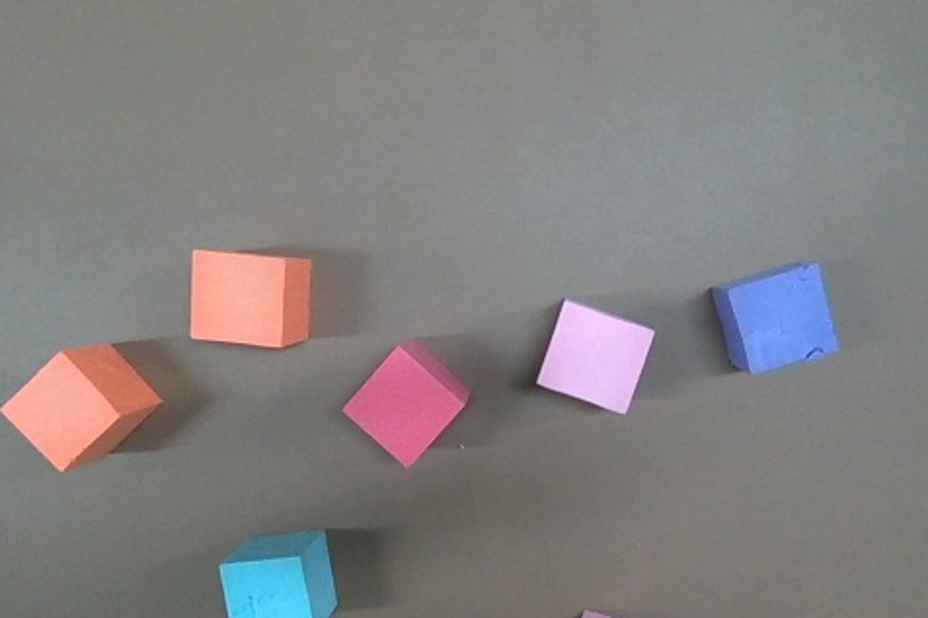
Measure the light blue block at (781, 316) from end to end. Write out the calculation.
True size ≈ 6.8 cm
Edge pixels: (723, 331), (827, 305)
Size in pixels = √((827 − 723)² + (331 − 305)²) = 107 px
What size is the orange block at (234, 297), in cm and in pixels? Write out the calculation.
True size ≈ 7.6 cm
Edge pixels: (192, 295), (309, 303)
Size in pixels = √((309 − 192)² + (303 − 295)²) = 117 px
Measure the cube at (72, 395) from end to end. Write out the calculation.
True size ≈ 7.2 cm
Edge pixels: (45, 367), (118, 443)
Size in pixels = √((118 − 45)² + (443 − 367)²) = 105 px
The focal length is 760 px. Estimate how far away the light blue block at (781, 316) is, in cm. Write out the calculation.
Distance from the camera = focal length × true size ÷ size in pixels = 760 × 6.8 ÷ 107 = 48.3 cm
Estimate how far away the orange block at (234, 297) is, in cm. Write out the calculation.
Distance from the camera = focal length × true size ÷ size in pixels = 760 × 7.6 ÷ 117 = 49.4 cm
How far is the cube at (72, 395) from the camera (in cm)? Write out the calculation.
Distance from the camera = focal length × true size ÷ size in pixels = 760 × 7.2 ÷ 105 = 52.1 cm
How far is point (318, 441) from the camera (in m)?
0.57
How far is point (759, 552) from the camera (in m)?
0.57
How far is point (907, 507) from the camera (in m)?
0.56
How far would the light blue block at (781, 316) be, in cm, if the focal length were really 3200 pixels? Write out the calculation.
Distance from the camera = focal length × true size ÷ size in pixels = 3200 × 6.8 ÷ 107 = 203.4 cm
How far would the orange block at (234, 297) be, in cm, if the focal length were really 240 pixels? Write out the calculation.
Distance from the camera = focal length × true size ÷ size in pixels = 240 × 7.6 ÷ 117 = 15.6 cm
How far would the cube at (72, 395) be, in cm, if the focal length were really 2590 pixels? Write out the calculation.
Distance from the camera = focal length × true size ÷ size in pixels = 2590 × 7.2 ÷ 105 = 177.6 cm
